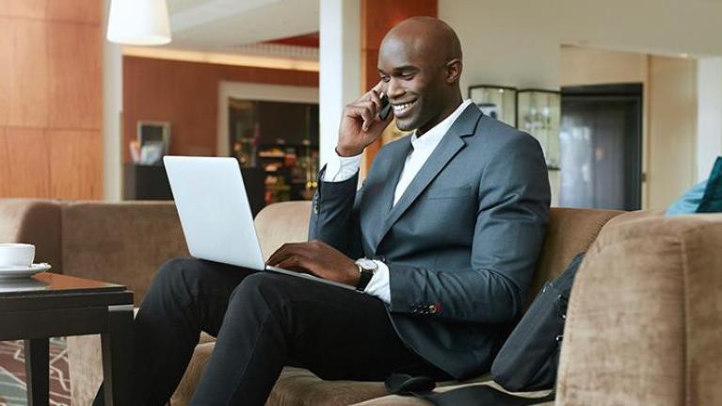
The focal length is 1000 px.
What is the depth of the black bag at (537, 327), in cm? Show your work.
Endpoints: (576, 255), (546, 389)
Physical span ≈ 26.1 cm
Span in pixels = √((576 - 546)² + (389 - 255)²) = 137 px
Distance from the camera = focal length · physical span / span in pixels = 1000 · 26.1 / 137 = 190.5 cm
